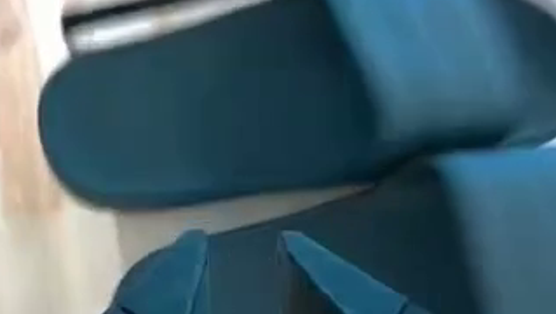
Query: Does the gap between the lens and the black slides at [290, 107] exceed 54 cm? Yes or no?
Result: no
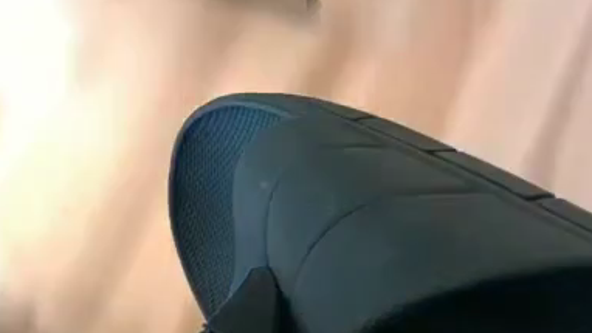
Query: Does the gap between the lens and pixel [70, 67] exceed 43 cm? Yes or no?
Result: no
